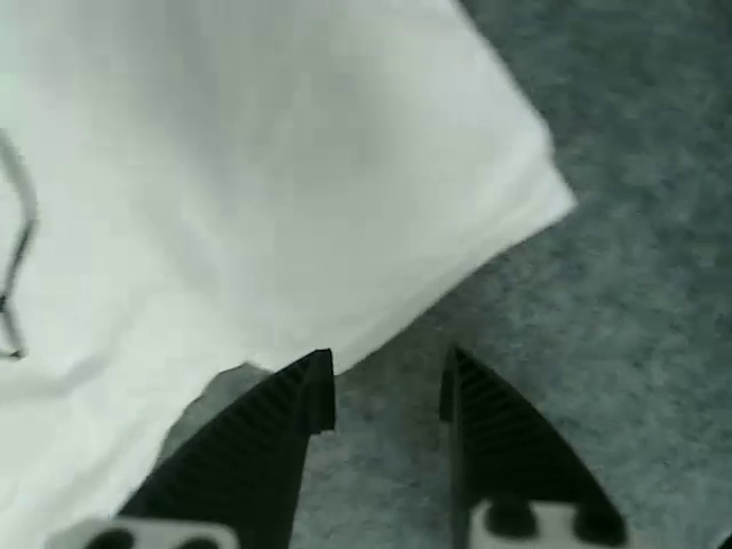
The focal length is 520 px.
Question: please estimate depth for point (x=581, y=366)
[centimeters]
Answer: 19.2 centimeters

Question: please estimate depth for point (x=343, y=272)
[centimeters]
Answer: 17.1 centimeters

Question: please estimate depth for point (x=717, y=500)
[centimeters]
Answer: 21.0 centimeters

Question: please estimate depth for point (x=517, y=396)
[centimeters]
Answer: 10.7 centimeters

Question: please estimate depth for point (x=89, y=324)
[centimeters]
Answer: 18.2 centimeters

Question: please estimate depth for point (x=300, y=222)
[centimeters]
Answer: 16.2 centimeters

